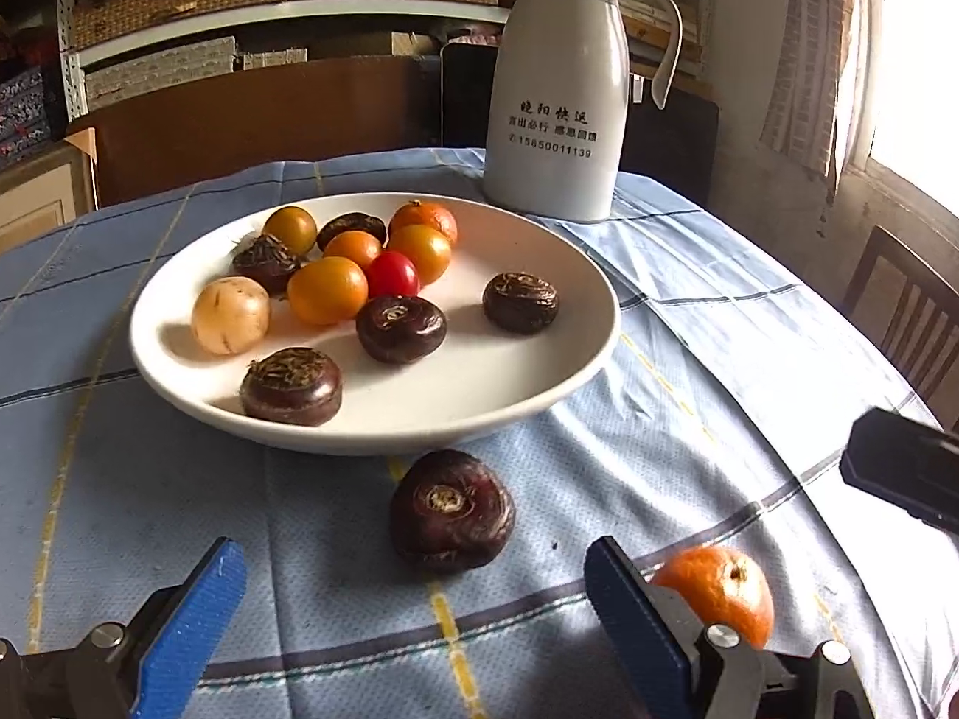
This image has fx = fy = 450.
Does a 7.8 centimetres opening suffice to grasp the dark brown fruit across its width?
Yes

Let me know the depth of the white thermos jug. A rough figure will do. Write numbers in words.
Thirty centimetres

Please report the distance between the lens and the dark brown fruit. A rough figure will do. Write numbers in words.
Fourteen centimetres

